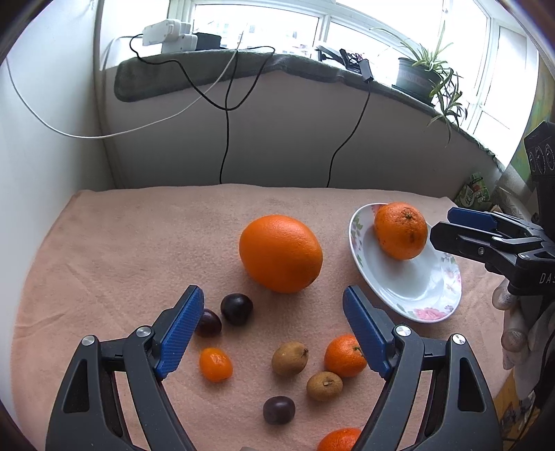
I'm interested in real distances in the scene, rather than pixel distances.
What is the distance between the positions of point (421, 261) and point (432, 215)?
0.17 metres

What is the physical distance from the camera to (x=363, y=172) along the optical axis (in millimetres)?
492

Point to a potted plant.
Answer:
(423, 73)

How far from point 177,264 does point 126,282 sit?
6.0 centimetres

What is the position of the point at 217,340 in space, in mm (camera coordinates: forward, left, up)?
(156, 46, -91)

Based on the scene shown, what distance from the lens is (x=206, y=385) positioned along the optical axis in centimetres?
12.7

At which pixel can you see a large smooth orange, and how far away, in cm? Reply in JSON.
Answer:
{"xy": [281, 253], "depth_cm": 16.4}

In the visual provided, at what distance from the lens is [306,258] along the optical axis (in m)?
0.17

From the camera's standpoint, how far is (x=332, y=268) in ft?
0.73

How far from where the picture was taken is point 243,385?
132 mm

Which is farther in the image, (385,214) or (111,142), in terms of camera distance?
(111,142)

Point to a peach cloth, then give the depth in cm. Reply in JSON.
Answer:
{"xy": [121, 250], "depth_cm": 19.4}

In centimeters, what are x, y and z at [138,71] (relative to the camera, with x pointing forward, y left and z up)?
(23.7, 23.7, 28.0)

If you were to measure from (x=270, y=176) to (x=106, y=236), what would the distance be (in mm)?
342

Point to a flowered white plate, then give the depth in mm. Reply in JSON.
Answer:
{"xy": [409, 284], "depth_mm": 215}

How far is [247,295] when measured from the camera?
7.49 inches

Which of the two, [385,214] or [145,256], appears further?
[385,214]

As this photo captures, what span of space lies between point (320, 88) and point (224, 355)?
0.43 m

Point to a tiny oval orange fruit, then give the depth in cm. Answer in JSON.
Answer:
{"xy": [215, 364], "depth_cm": 12.7}

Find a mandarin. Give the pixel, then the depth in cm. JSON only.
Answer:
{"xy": [343, 356], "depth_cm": 13.4}

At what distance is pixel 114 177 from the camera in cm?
37.8

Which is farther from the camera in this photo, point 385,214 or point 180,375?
point 385,214

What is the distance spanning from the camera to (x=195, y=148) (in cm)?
37.4
